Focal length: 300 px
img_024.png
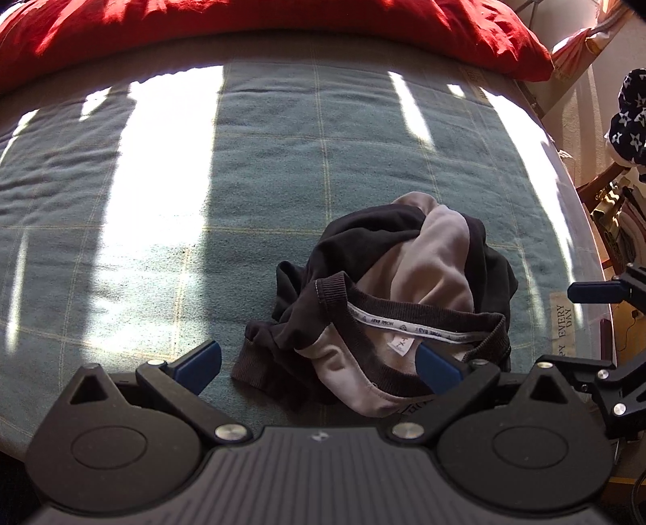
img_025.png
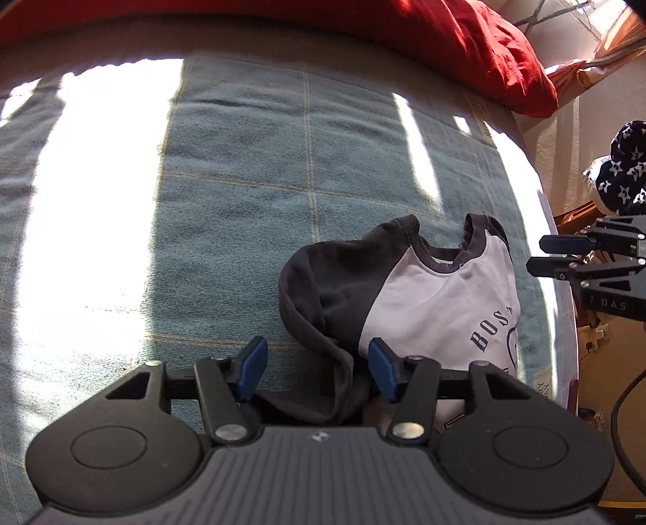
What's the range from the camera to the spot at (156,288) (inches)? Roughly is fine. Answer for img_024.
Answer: 12 in
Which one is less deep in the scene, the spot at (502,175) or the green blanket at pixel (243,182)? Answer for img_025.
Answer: the green blanket at pixel (243,182)
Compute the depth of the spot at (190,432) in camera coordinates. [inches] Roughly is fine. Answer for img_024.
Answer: 2 in
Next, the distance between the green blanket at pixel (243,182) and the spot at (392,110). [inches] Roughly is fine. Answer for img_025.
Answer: 10 in
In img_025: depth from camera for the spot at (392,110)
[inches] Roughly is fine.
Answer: 15 in
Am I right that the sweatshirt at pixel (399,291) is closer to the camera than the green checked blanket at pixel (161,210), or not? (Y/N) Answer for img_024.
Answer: Y
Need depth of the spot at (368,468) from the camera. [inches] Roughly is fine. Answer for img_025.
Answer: 2 in
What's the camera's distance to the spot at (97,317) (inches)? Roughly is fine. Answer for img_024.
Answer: 11 in
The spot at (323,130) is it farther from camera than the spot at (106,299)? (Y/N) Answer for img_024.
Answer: Y
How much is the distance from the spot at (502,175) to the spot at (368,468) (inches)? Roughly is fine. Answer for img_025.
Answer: 23 in
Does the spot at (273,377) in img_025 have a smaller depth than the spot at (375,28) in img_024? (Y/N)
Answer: Y
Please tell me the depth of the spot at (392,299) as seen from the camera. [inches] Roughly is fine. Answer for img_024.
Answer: 10 in
